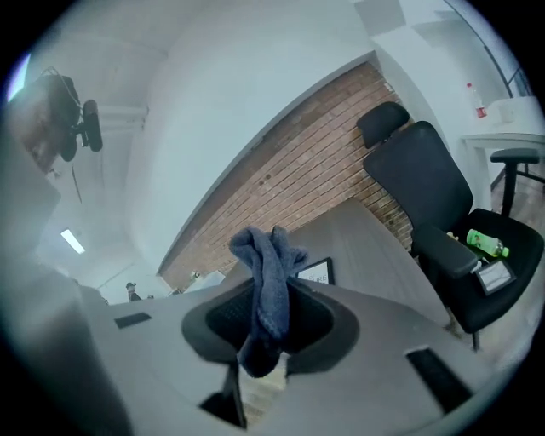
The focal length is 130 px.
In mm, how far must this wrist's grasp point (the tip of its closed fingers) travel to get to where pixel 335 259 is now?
406

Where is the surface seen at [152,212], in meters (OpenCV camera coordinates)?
(-1.694, -0.049, 1.439)

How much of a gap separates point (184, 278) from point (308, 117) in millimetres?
3180

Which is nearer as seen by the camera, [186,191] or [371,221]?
[371,221]

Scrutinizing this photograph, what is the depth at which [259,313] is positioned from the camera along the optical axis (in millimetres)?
77

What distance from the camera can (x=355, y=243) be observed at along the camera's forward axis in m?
0.41

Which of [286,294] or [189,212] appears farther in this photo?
[189,212]

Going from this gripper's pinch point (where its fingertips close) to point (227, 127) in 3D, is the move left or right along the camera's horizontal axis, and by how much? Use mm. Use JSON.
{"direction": "left", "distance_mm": 282}

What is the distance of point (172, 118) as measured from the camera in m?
0.82

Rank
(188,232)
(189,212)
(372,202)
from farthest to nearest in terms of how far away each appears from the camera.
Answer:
(188,232), (189,212), (372,202)

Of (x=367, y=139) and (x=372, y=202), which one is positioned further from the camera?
(x=372, y=202)

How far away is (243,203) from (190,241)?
111.0 cm

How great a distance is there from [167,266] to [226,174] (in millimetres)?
2871

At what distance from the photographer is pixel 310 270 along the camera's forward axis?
45.8 centimetres

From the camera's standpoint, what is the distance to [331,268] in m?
0.39

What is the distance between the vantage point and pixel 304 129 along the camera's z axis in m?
0.71

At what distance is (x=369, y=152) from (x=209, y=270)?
2.14 meters

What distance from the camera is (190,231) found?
147.9cm

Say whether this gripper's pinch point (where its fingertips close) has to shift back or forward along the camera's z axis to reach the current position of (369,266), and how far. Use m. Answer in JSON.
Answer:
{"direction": "forward", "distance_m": 0.190}

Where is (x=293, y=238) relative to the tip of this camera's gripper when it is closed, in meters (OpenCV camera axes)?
(0.153, 0.104, 0.757)

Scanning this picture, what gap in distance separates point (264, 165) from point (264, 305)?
911 mm

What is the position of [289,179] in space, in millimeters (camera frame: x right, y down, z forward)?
(118, -254, 863)

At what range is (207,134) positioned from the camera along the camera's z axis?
781 mm

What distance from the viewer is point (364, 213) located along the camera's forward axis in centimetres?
52.3

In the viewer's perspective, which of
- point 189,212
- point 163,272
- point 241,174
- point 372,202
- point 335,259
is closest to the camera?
point 335,259

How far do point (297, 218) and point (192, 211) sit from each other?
0.97 meters

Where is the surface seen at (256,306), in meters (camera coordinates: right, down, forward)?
(-0.011, 0.065, 0.081)
